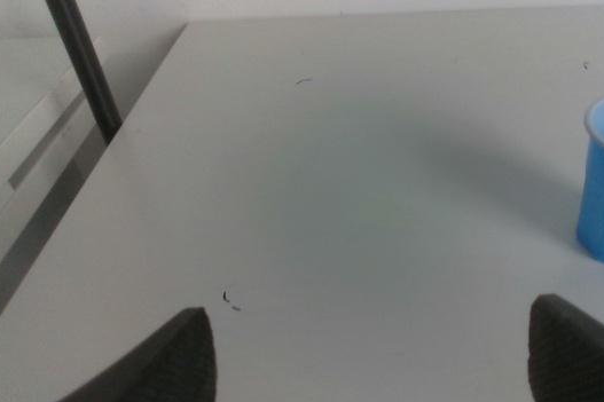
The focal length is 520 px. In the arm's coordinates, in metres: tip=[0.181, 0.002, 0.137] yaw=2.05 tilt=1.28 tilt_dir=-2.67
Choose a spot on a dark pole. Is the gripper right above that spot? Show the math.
Dark pole: at (85, 63)
Spot straight below the gripper: below the picture
Error right in the picture ~ -0.207 m
Error up in the picture ~ 0.306 m
Picture right, in the arm's axes = (cos(yaw), sin(yaw)) = (cos(2.05), sin(2.05)) = (-0.461, 0.887)
Picture up, in the arm's axes = (-sin(yaw), cos(yaw)) = (-0.887, -0.461)
Move = error right * picture right + error up * picture up = -0.207 * (-0.461, 0.887) + 0.306 * (-0.887, -0.461) = (-0.176, -0.325) m
Target = tip + move = (0.181, 0.002) + (-0.176, -0.325) = (0.005, -0.323) m
Length of the move = sqrt((-0.176)**2 + (-0.325)**2) = 0.370 m
Lined up (within 0.02 m)? 0.370 >= 0.02, so no
